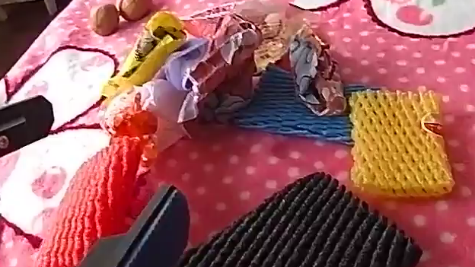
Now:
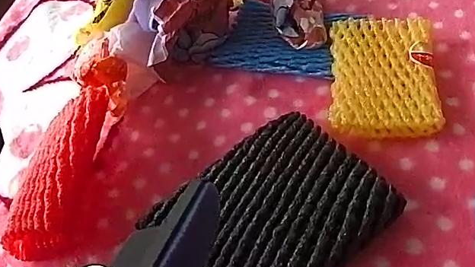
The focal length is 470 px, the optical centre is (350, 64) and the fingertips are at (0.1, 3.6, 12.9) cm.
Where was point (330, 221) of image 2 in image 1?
out of view
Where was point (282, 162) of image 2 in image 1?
[311, 215]
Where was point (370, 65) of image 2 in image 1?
[387, 133]
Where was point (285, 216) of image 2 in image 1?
[315, 262]
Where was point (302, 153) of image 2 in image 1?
[329, 208]
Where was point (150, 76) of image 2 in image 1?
[177, 131]
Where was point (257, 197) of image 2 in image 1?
[289, 245]
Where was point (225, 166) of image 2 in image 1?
[258, 217]
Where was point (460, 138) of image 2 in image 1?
[467, 199]
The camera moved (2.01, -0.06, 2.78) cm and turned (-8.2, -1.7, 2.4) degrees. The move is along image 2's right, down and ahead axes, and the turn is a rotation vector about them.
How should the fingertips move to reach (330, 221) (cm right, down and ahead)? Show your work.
Same point in image 1: out of view, so can't triangulate
Estimated depth ~ 17.8 cm
Right of the camera ~ -0.8 cm
Down from the camera ~ 6.2 cm
Offset = (right, down, depth) - fingertips = (-0.8, 6.2, 17.8) - (0.1, 3.6, 12.9) = (-0.9, 2.6, 4.9) cm
If I closed now, would that point be between the fingertips? no
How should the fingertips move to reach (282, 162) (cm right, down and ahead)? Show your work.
Same point in image 1: (311, 215)
Lens distortion: small
Without the rotation = (311, 215) rotated by (8.2, 1.7, -2.4) degrees = (331, 145)
Disparity in x = 331 - 282 = 49 px
Pixels from centre = 331 - 350 = -19 px
Depth = (focal length * move right - pixels from centre * move ahead) / disparity = (470 * 2.01 - (-19) * 2.78) / 49 = (944.7 - (-52.82)) / 49 = 997.52 / 49 = 20.4 cm
Right of the camera = (x - centre x) * depth / focal length = (282 - 350) * 20.4 / 470 = -3.0 cm
Down from the camera = (y - centre y) * depth / focal length = (162 - 64) * 20.4 / 470 = 4.3 cm
Offset = (right, down, depth) - fingertips = (-3.0, 4.3, 20.4) - (0.1, 3.6, 12.9) = (-3.1, 0.7, 7.5) cm
If I closed now, would that point be between the fingertips? no
